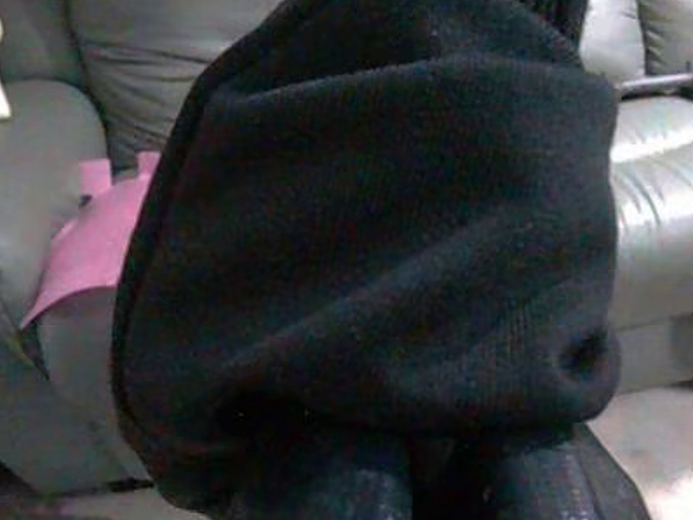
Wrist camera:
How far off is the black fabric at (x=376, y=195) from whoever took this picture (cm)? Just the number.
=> 6.8
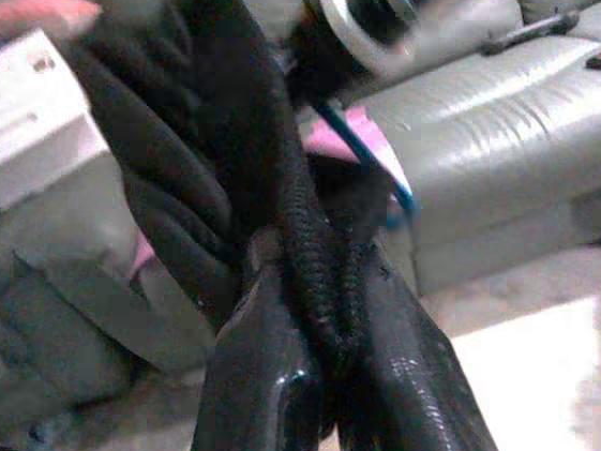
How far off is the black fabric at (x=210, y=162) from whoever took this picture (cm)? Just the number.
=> 14.5
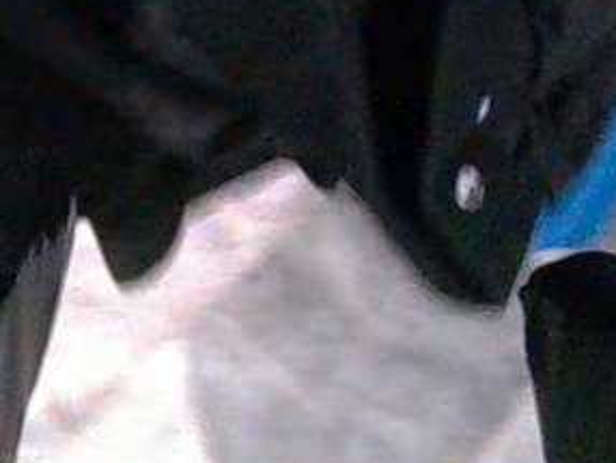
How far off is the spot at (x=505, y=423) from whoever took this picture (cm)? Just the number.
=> 82.9
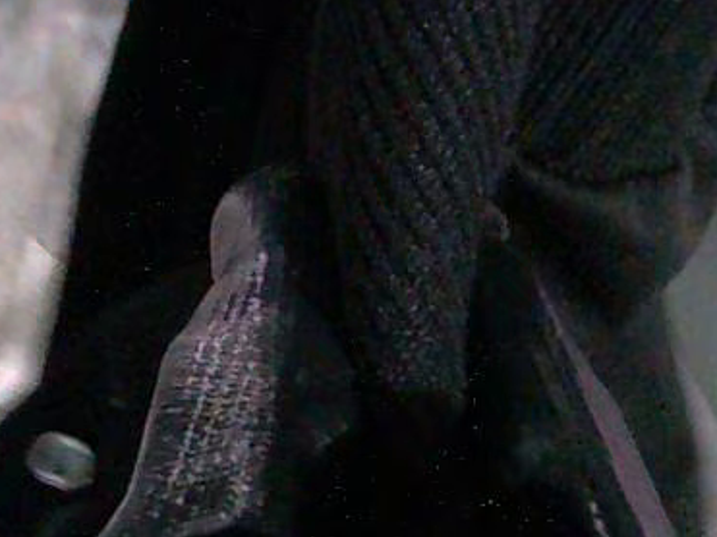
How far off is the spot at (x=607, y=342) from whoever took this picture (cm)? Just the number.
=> 11.0
